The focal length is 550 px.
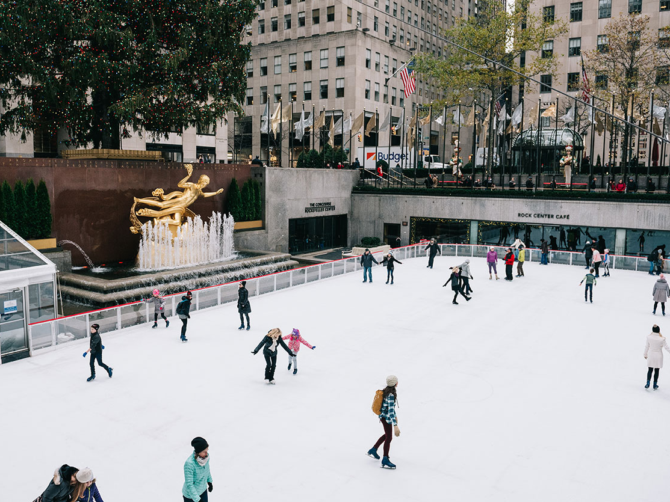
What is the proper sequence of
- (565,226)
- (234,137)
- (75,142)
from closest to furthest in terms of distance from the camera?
1. (75,142)
2. (565,226)
3. (234,137)

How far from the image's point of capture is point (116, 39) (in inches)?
910

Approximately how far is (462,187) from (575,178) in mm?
10197

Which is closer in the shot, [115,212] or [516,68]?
[115,212]

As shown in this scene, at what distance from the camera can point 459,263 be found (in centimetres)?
2979

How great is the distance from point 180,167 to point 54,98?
6.49 metres

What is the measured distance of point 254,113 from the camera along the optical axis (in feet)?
225

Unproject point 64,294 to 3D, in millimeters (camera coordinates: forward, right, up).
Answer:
(20491, -10215, -1634)

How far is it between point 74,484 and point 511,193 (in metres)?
32.6

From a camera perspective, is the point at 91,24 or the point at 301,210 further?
the point at 301,210

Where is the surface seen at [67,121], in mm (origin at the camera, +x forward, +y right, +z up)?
(25407, -12560, 6085)

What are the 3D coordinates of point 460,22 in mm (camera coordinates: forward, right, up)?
(49044, 10997, 20145)

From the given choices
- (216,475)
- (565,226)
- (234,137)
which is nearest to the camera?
(216,475)

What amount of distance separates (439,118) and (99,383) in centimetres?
3756

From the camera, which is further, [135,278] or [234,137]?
[234,137]

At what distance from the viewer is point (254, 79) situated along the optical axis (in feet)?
225

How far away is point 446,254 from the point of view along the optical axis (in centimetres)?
3251

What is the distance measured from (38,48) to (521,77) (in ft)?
113

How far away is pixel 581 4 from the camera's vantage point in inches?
2209

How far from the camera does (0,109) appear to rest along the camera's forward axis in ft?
102

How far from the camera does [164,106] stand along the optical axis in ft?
83.5

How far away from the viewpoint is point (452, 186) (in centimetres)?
4009

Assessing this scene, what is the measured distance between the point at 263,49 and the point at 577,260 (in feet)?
166
